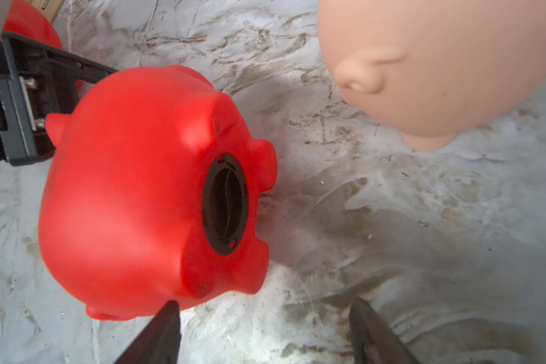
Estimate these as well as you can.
**Would you say the peach pig at (460, 30) is less than 20 cm from the gripper's fingertips? (Y/N)**
Y.

